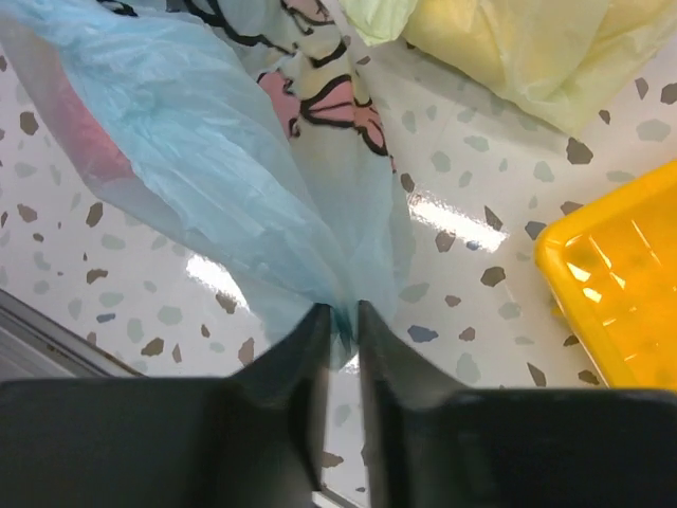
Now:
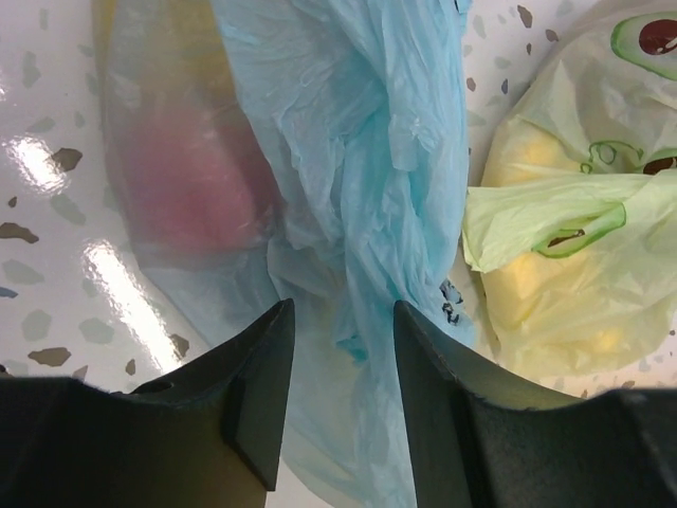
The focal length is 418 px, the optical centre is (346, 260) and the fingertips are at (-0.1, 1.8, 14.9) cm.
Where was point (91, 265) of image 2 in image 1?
[143, 270]
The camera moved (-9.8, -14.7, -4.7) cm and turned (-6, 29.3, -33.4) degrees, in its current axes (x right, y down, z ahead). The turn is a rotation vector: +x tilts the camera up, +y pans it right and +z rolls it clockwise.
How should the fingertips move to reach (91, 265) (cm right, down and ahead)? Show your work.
Match in image 1: (143, 270)
Lens distortion: small
With the camera's turn undone = (143, 270) rotated by (6, -29.3, 33.4) degrees = (-178, -44)
Shift in y = -44 − 265 = -309 px
Pixels from centre = -44 − 260 = -304 px
Depth = (focal length × move down − pixels from centre × move ahead) ÷ shift = (418 × (-14.7) − (-304) × (-4.7)) ÷ (-309) = (-6144.6 − 1428.8) ÷ (-309) = -7573.4 ÷ (-309) = 24.5 cm
Right of the camera ≈ -15.2 cm
Down from the camera ≈ 0.3 cm
From the fingertips = (right, down, depth) − fingertips = (-15.2, 0.3, 24.5) − (-0.1, 1.8, 14.9) = (-15.1, -1.5, 9.6) cm
Is that point where the fingertips would close? no
